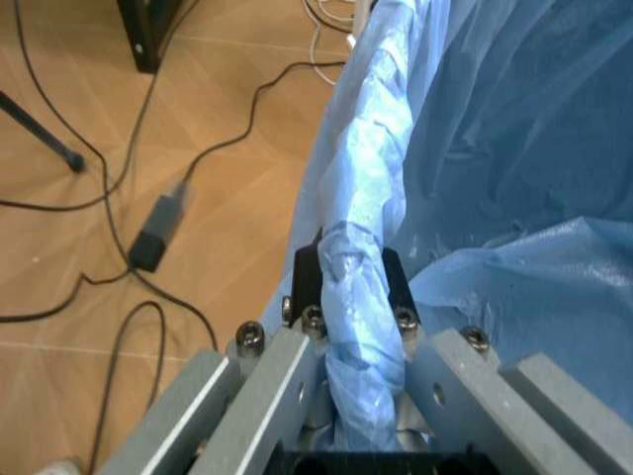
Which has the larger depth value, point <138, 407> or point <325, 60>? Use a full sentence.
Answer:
Of point <138, 407> and point <325, 60>, the one with the larger depth is point <325, 60>.
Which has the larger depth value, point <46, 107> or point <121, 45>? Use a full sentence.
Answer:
Of point <46, 107> and point <121, 45>, the one with the larger depth is point <121, 45>.
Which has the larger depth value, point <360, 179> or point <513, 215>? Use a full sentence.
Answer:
Of point <360, 179> and point <513, 215>, the one with the larger depth is point <513, 215>.
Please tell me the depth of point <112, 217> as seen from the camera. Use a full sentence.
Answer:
In this image, the depth of point <112, 217> is roughly 69.1 cm.
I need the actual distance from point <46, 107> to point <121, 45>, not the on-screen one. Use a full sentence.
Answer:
A string stretched from point <46, 107> to point <121, 45> would measure 26.4 cm.
